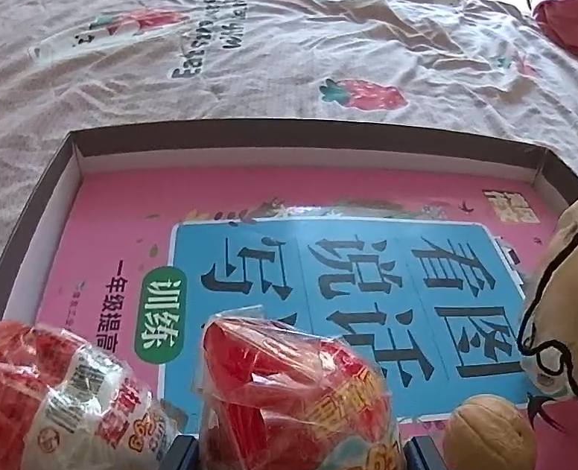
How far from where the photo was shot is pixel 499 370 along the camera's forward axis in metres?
0.170

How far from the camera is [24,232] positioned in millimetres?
181

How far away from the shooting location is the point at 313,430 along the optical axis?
0.290 feet

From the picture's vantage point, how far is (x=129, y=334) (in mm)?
173

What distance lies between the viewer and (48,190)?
207 mm

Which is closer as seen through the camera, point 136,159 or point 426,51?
point 136,159

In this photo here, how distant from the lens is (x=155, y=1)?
1.702ft

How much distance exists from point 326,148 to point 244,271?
0.335 feet

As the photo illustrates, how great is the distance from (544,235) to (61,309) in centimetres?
26.1

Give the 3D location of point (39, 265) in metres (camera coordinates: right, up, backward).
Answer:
(-0.114, -0.009, -0.188)

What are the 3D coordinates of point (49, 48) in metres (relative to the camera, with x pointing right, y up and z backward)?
(-0.235, 0.198, -0.390)

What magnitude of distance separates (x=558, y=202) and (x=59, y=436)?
0.296 metres

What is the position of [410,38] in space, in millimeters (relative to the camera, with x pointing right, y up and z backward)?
(140, 242, -505)

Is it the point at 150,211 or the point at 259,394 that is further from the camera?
the point at 150,211

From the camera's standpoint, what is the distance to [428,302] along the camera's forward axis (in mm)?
197

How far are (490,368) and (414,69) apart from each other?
0.342 meters

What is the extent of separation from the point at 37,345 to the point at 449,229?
205 millimetres

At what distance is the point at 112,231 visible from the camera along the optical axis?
0.714 ft

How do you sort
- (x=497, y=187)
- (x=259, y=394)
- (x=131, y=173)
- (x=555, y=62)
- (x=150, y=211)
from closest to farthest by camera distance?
(x=259, y=394) < (x=150, y=211) < (x=131, y=173) < (x=497, y=187) < (x=555, y=62)

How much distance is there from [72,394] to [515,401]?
15.9 centimetres

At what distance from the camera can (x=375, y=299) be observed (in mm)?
195

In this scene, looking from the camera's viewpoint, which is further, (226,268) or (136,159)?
(136,159)

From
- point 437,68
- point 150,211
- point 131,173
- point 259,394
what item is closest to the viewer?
point 259,394
